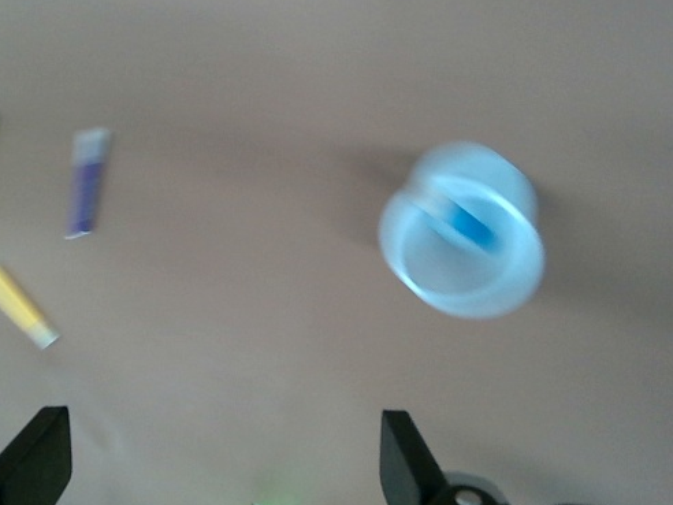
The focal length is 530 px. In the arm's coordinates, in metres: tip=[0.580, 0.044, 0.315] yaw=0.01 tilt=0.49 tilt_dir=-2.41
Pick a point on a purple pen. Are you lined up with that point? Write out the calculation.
Purple pen: at (90, 143)
Spot straight below the gripper: (390, 153)
Offset right in the image ~ -0.302 m
Offset up in the image ~ -0.020 m
Image right, in the arm's axes = (cos(yaw), sin(yaw)) = (cos(0.01), sin(0.01)) = (1.000, 0.010)
Image up, in the arm's axes = (-sin(yaw), cos(yaw)) = (-0.010, 1.000)
Move = offset right * image right + offset up * image up = -0.302 * (1.000, 0.010) + (-0.020) * (-0.010, 1.000) = (-0.302, -0.023) m
New position = tip + move = (0.580, 0.044) + (-0.302, -0.023) = (0.278, 0.021) m
Length of the move = sqrt((-0.302)**2 + (-0.023)**2) = 0.303 m
Lined up (within 0.02 m)? 0.303 >= 0.02, so no
